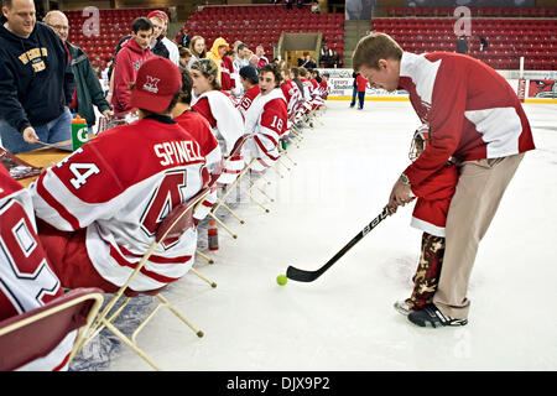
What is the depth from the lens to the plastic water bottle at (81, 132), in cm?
229.3
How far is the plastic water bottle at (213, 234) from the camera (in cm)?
288.7
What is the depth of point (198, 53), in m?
5.230
